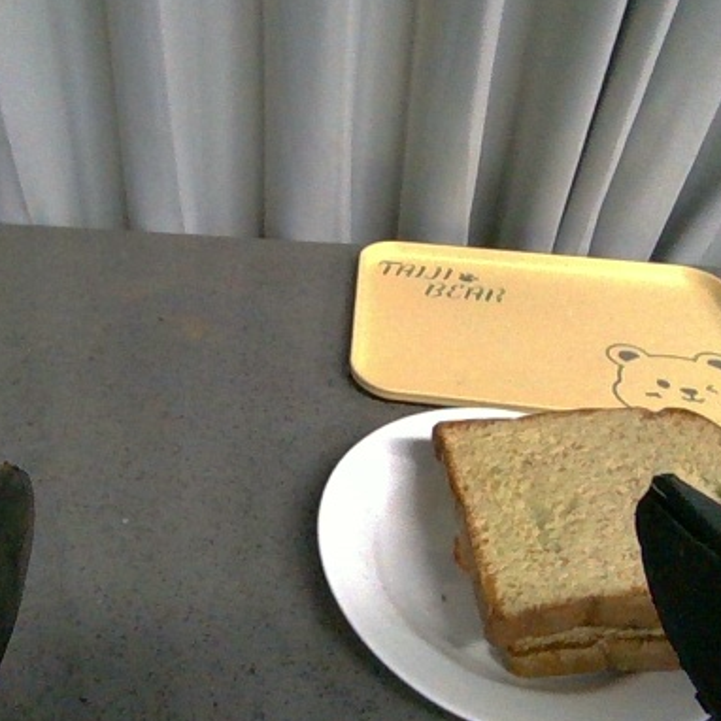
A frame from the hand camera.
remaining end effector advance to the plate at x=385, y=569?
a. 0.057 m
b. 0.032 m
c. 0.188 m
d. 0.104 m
c.
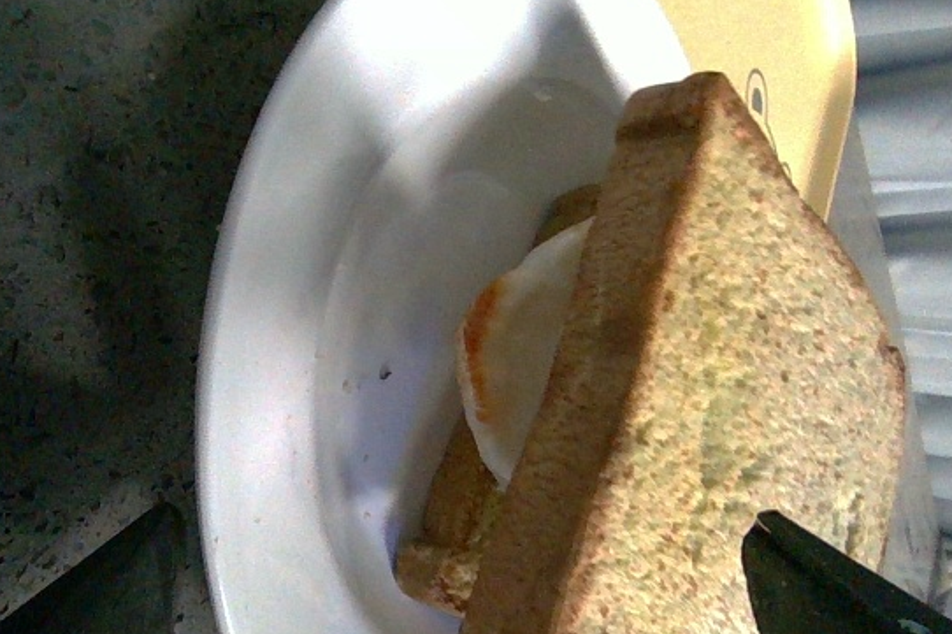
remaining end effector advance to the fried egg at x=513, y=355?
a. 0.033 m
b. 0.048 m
b.
